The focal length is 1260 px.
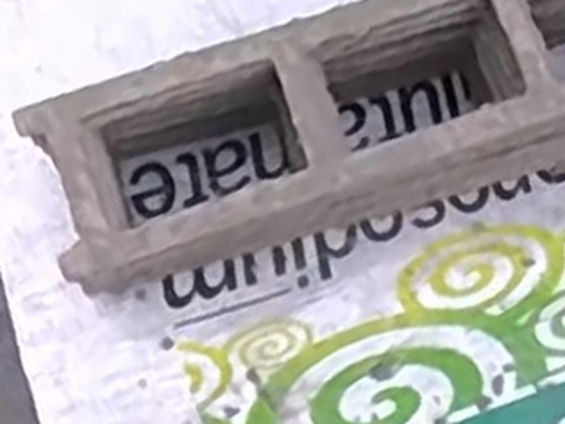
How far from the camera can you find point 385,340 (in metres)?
0.709

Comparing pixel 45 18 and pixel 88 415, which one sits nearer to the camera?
pixel 88 415

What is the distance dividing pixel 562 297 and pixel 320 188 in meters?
0.182

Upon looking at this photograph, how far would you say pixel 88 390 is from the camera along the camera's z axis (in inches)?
27.76

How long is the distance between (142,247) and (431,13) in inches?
7.54

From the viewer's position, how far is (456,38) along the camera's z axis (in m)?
0.686

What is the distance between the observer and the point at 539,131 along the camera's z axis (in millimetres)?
639

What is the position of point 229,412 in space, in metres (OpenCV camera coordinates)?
(-0.029, 0.111, 0.705)

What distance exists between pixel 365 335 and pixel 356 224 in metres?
0.066

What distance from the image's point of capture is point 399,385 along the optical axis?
704 millimetres

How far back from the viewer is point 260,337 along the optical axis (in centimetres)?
71.2

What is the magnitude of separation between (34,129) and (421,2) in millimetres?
204

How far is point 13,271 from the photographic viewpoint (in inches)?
28.86

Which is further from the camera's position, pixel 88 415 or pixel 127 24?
pixel 127 24

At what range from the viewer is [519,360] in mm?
703

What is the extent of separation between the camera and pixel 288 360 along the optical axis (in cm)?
71.0

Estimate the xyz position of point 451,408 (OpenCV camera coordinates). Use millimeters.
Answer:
(94, 110, 700)

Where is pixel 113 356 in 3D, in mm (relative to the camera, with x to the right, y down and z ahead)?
(-94, 81, 709)

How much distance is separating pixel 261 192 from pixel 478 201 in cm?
17.9

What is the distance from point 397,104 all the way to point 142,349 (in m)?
0.210
